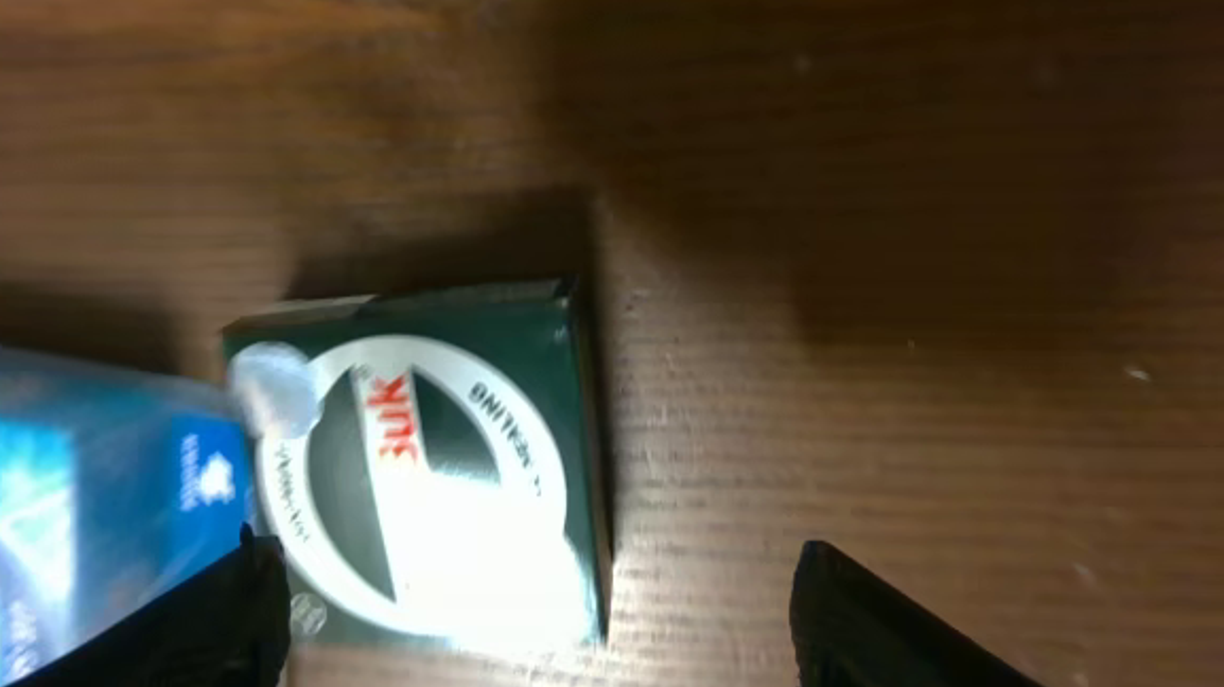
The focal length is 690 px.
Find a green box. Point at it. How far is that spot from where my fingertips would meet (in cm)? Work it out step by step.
Where the fingertips would meet: at (537, 595), depth ≈ 9.5 cm
Green box: at (429, 482), depth ≈ 11.8 cm
Ahead = object depth - fingertip depth = 11.8 - 9.5 = 2.3 cm
Right of the fingertips ≈ -1.8 cm
Down from the fingertips ≈ -1.1 cm
Straight-line distance = √(ahead² + right² + down²) = √(2.3² + (-1.8)² + (-1.1)²) = 3.1 cm
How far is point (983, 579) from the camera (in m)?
0.134
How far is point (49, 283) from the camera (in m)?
0.147
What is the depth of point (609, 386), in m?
0.135
